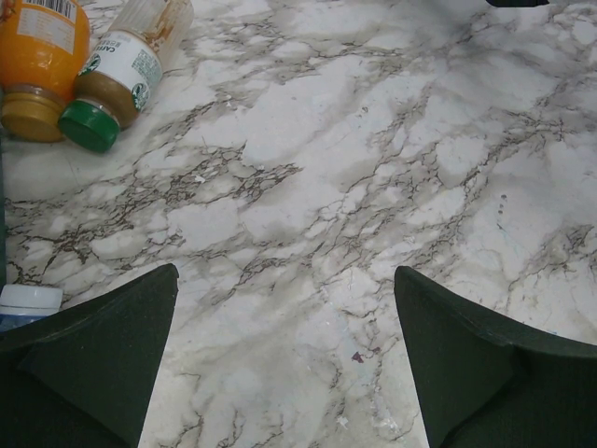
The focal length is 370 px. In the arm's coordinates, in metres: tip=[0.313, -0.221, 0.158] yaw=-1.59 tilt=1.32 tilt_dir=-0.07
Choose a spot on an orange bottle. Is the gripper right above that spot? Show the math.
Orange bottle: at (44, 33)
Spot straight below the gripper: (258, 332)
Gap right in the image ≈ -0.178 m
Gap up in the image ≈ 0.209 m
Image right, in the arm's axes = (cos(yaw), sin(yaw)) = (cos(-1.59), sin(-1.59)) = (-0.019, -1.000)
Image up, in the arm's axes = (-sin(yaw), cos(yaw)) = (1.000, -0.019)
Move = gap right * image right + gap up * image up = -0.178 * (-0.019, -1.000) + 0.209 * (1.000, -0.019) = (0.212, 0.174) m
Goal = tip + move = (0.313, -0.221) + (0.212, 0.174) = (0.525, -0.047) m
Length of the move = sqrt(0.212^2 + 0.174^2) = 0.274 m
Lined up (within 0.02 m)? 0.274 >= 0.02, so no
